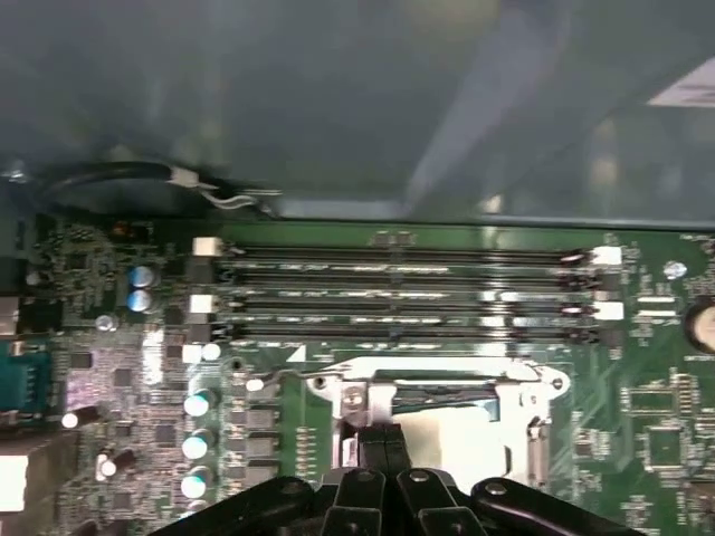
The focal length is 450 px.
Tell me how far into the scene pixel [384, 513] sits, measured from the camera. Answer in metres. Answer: 0.092 m
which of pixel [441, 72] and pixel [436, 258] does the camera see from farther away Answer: pixel [436, 258]
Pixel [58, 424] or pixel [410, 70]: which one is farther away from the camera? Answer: pixel [58, 424]
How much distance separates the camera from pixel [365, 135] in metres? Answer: 0.103 m
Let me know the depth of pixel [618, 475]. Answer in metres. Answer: 0.175 m
